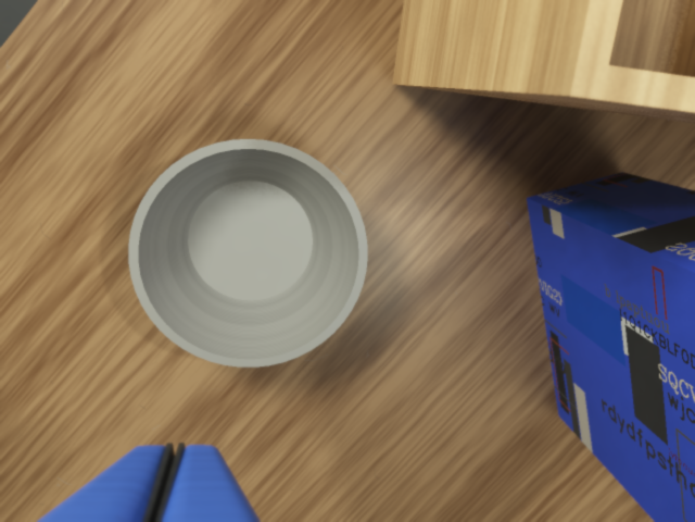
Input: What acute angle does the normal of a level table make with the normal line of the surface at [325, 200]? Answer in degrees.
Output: 58
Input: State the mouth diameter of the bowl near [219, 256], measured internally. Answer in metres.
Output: 0.079
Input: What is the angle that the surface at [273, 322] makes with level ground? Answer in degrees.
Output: 57
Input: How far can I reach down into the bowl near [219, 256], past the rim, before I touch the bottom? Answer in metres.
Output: 0.024
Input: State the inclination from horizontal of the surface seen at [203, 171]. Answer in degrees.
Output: 59
